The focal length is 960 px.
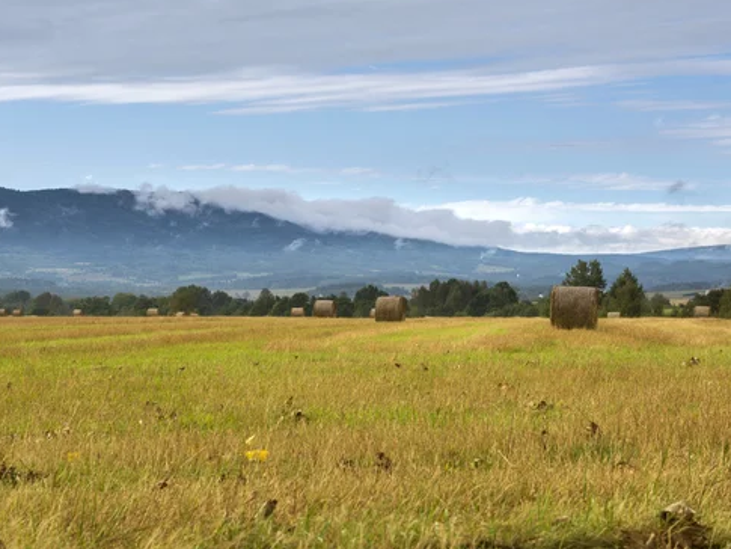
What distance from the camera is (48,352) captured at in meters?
26.5

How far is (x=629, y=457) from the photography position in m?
9.30

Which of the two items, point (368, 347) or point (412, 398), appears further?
point (368, 347)

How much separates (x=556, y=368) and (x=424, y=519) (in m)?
13.8

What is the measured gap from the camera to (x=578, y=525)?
19.0 feet

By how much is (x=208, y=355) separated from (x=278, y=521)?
19744 millimetres

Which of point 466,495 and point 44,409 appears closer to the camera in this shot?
point 466,495

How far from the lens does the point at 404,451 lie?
903 cm

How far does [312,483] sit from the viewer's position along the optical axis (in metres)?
7.02

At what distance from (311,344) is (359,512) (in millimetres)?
22053

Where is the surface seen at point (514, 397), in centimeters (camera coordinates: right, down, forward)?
(222, 183, 1428)

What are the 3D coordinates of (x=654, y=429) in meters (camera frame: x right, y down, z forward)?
(3.15, 1.68, 10.47)

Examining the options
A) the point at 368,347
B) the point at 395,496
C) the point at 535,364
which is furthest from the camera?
the point at 368,347

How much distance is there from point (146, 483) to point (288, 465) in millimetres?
1464

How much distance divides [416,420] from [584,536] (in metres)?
6.19

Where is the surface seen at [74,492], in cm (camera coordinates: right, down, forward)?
(-197, 148, 646)

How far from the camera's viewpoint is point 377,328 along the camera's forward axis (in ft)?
135

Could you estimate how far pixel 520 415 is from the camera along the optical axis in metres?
12.3

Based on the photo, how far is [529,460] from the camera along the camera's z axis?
8559mm

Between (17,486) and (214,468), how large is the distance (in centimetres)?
184

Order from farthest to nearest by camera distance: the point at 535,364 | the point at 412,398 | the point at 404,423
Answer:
the point at 535,364 → the point at 412,398 → the point at 404,423

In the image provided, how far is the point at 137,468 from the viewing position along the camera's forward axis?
8250 mm

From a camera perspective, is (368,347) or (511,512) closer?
(511,512)
